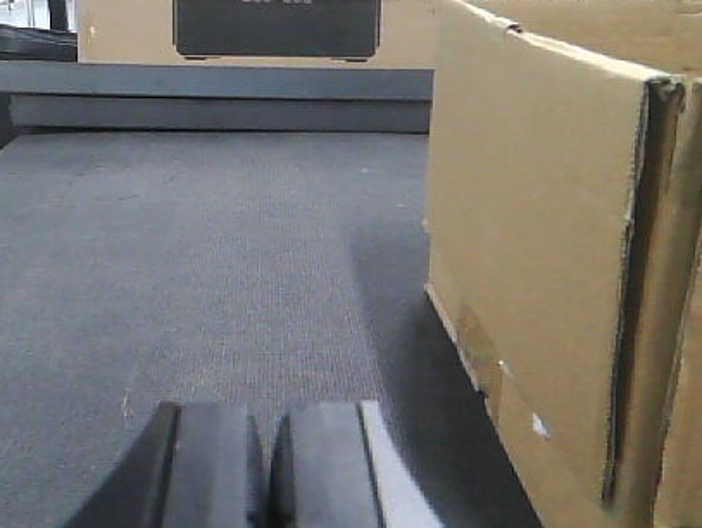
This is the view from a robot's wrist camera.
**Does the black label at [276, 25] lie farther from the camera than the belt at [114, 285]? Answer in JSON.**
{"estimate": true}

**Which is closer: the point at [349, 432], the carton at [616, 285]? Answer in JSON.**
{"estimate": "point at [349, 432]"}

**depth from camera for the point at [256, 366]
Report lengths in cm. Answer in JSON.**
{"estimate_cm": 48.2}

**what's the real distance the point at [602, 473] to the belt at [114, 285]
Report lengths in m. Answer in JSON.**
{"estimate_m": 0.376}

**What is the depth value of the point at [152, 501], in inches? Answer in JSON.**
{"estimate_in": 3.2}

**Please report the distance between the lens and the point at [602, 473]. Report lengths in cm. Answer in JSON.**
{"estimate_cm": 29.8}

